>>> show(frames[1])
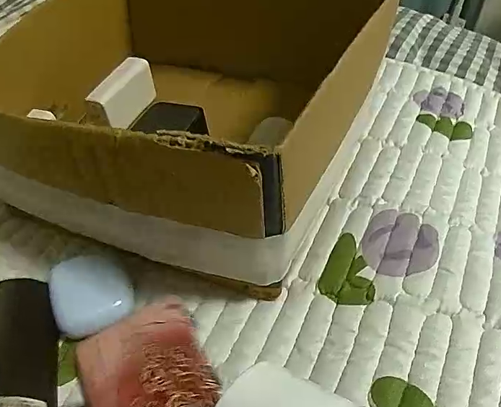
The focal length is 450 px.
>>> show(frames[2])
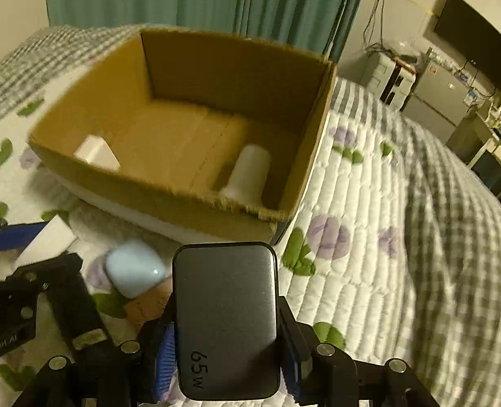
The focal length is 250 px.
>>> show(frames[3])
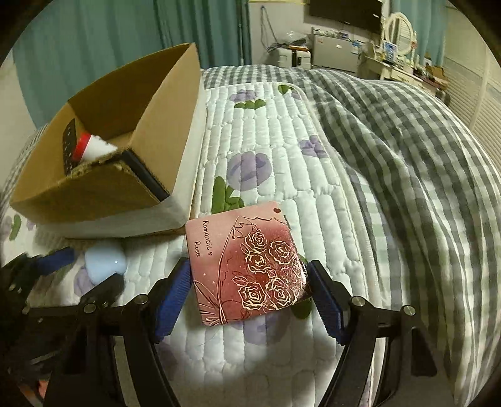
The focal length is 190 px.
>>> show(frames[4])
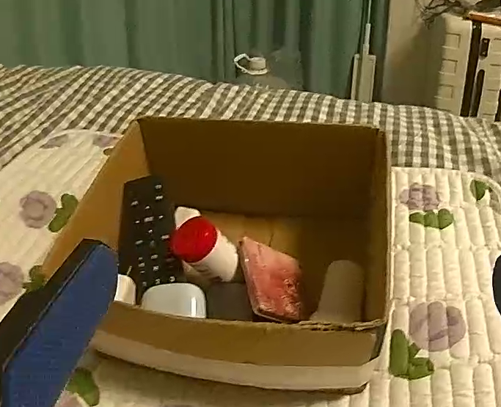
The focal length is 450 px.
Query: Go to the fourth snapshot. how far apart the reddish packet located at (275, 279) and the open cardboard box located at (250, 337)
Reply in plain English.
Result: It's about 0.100 meters.
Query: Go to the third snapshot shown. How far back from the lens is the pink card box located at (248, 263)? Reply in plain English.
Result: It's roughly 0.108 meters from the lens.
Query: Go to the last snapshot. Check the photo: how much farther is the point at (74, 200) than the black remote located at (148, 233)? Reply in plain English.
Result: That's about 0.100 meters.
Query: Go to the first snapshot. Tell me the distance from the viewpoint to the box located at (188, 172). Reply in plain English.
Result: It's roughly 0.168 meters from the lens.
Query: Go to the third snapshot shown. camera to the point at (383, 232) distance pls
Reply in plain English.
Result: The camera is 0.120 meters from the point at (383, 232).
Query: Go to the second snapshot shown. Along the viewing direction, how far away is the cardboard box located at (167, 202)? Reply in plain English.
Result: The cardboard box located at (167, 202) sits about 0.145 meters away.
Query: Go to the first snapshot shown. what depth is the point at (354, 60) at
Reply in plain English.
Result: Roughly 0.198 meters.
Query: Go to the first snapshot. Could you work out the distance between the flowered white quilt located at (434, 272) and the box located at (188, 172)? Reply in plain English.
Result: Roughly 0.140 meters.
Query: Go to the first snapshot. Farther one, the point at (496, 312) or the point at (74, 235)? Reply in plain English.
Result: The point at (74, 235), it's more distant.
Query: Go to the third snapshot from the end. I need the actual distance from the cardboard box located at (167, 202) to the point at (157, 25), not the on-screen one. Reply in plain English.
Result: Around 1.461 meters, point to point.
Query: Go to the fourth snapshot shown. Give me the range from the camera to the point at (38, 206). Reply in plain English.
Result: It's 0.441 meters away.
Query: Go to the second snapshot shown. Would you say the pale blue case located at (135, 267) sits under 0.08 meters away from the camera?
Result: no
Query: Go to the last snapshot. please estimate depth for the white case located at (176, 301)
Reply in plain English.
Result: Depth: 0.317 meters.
